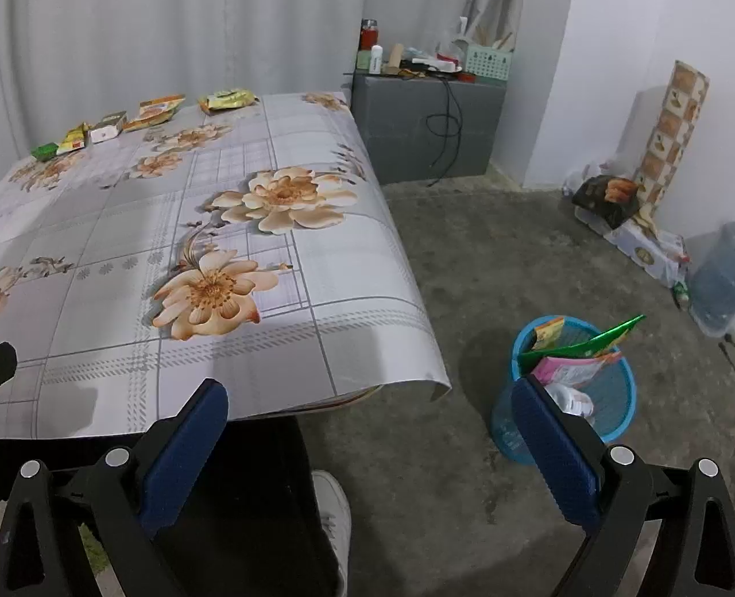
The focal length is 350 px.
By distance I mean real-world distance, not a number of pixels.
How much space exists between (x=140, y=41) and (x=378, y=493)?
4.588 feet

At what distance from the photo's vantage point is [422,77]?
1004 millimetres

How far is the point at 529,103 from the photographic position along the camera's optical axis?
1.122m

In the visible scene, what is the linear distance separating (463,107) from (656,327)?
3.298 feet

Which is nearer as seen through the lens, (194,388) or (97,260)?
(194,388)

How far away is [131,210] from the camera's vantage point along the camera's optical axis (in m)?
0.295

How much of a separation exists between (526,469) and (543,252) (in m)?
0.723

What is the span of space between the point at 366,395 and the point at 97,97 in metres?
1.330

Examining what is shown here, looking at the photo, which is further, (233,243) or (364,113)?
(364,113)

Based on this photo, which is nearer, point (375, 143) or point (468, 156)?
point (375, 143)

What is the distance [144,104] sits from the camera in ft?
1.627

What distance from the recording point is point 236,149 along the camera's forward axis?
0.387 meters

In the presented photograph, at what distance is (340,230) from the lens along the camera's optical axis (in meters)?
0.278

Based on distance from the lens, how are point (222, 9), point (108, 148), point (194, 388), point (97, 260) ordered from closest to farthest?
1. point (194, 388)
2. point (97, 260)
3. point (108, 148)
4. point (222, 9)

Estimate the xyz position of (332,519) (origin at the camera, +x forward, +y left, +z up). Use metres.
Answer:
(0.467, 0.055, -0.339)

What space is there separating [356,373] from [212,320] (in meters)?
0.098

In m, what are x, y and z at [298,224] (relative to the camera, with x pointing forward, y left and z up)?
(0.279, 0.056, 0.060)

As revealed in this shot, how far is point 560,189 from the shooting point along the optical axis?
1.377 metres

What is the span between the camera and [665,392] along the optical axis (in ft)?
2.291

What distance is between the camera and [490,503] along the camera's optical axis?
0.554 m

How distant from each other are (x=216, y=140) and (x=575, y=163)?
4.884ft

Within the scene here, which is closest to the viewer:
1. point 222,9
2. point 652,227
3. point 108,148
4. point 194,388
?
point 194,388

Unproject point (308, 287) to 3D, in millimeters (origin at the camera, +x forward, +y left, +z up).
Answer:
(233, 39, 7)
